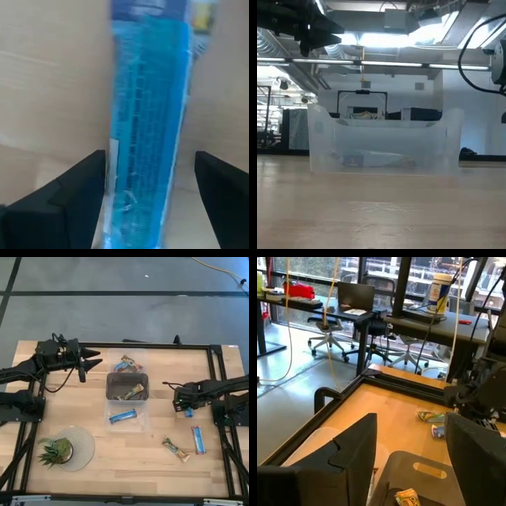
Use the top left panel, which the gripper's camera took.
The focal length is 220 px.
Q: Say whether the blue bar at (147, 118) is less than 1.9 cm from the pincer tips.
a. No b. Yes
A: a. No
